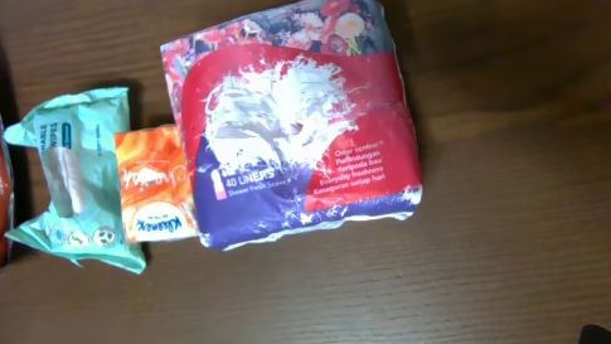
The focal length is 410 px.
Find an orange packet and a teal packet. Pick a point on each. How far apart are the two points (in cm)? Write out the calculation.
Orange packet: pixel (153, 169), depth ≈ 25.7 cm
Teal packet: pixel (72, 125), depth ≈ 26.2 cm
Offset in the image plane ≈ 6.2 cm
Depth offset = 26.2 - 25.7 = 0.5 cm
Total distance = √(offset in the image plane² + depth offset²) = √(6.2² + 0.5²) = 6.2 cm
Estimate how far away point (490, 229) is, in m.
0.259
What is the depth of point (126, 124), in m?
0.278
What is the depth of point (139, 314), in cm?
29.8
